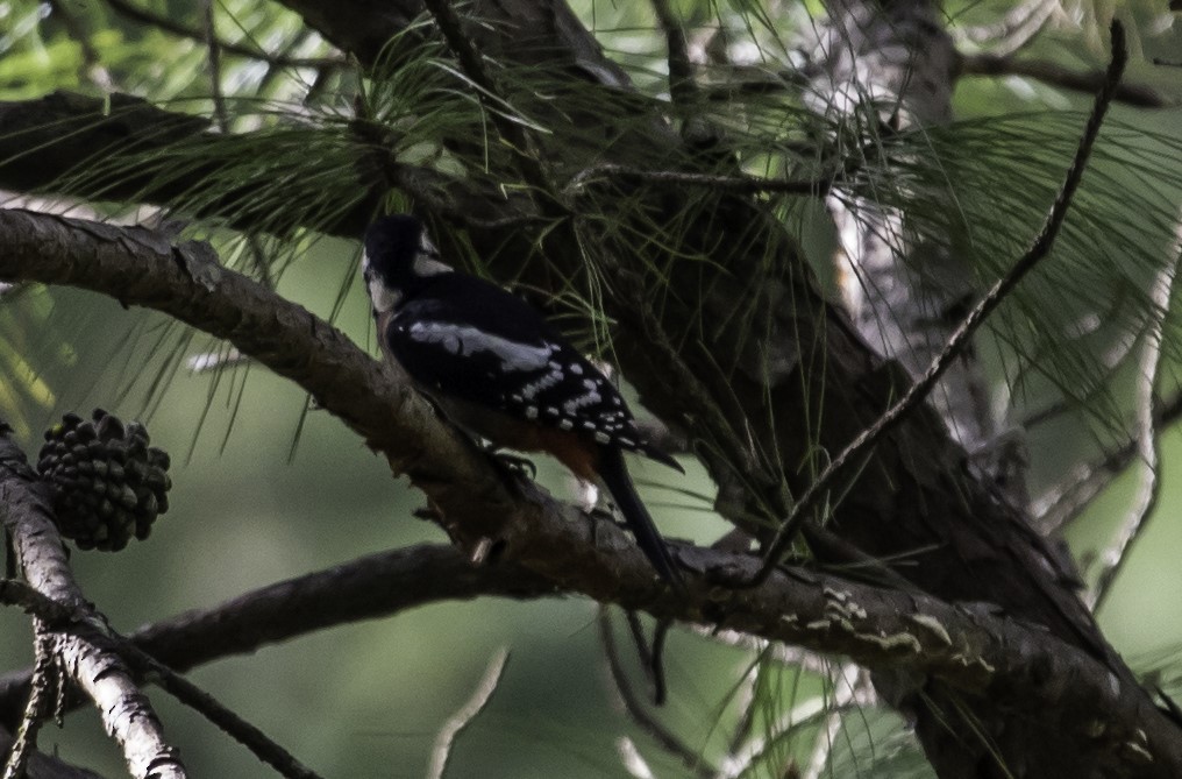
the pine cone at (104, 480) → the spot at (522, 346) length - 24cm
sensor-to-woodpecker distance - 110cm
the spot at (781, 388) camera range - 116cm
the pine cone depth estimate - 96cm
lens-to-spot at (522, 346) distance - 111cm
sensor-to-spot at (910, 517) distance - 116cm
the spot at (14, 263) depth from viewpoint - 81cm
